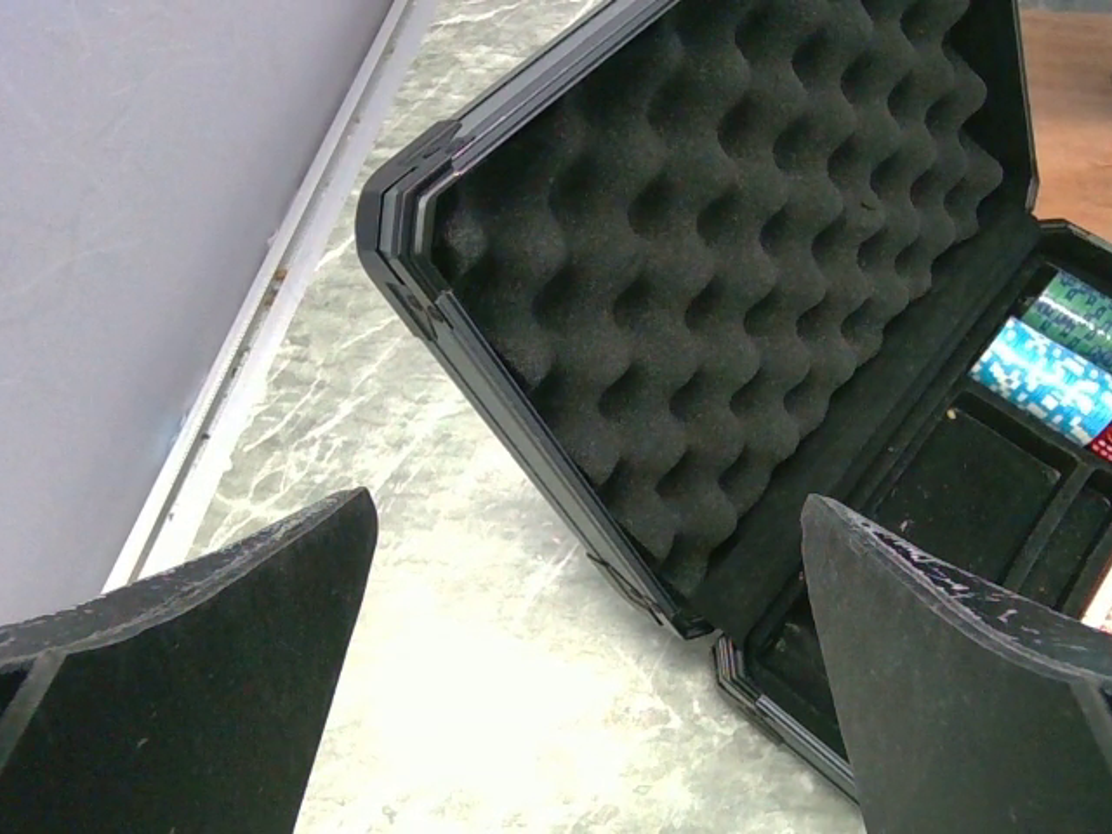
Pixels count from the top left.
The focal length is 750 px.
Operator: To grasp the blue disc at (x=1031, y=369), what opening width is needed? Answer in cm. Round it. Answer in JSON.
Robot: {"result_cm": 4}
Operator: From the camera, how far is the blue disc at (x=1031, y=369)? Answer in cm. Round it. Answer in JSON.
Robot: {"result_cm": 38}
